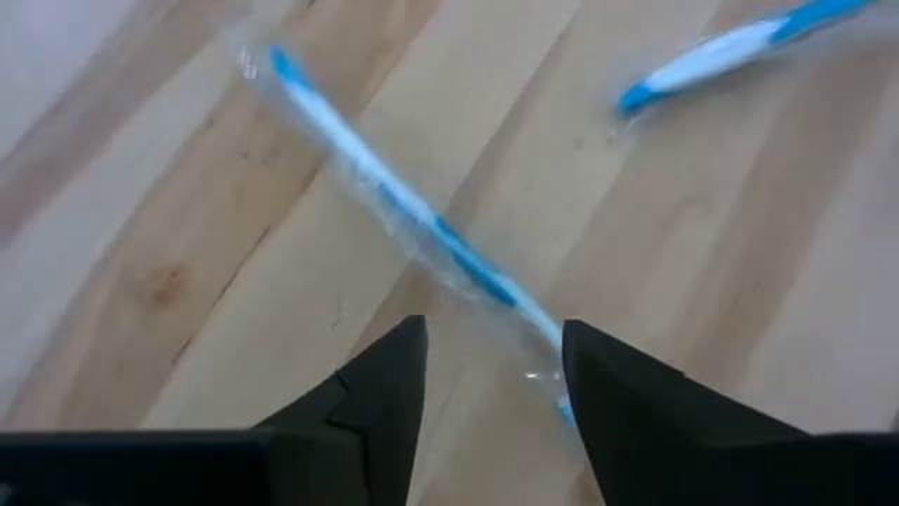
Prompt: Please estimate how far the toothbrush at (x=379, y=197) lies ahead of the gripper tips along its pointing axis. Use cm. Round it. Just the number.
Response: 6

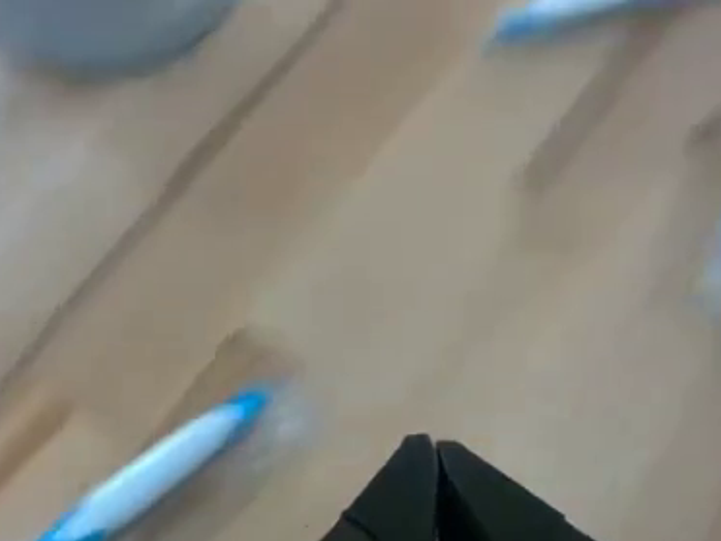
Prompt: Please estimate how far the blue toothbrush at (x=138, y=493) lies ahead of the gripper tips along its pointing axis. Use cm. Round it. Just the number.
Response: 6

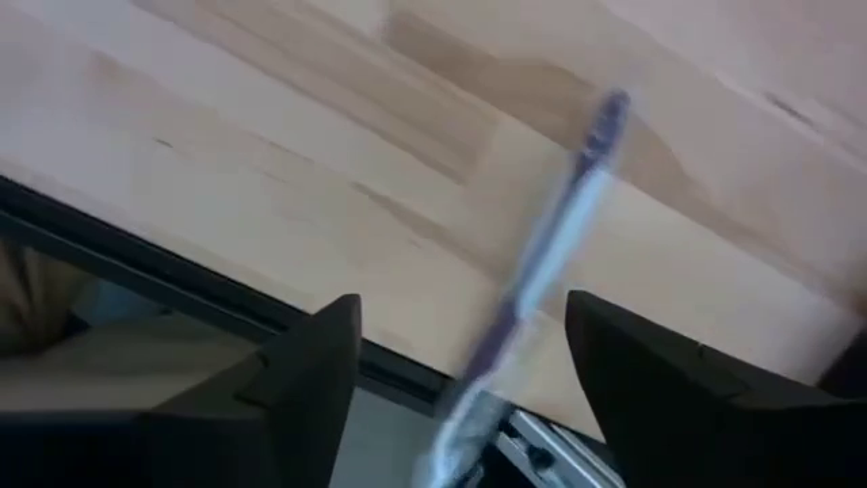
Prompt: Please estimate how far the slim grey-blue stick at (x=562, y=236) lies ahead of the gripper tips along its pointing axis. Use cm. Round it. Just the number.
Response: 5

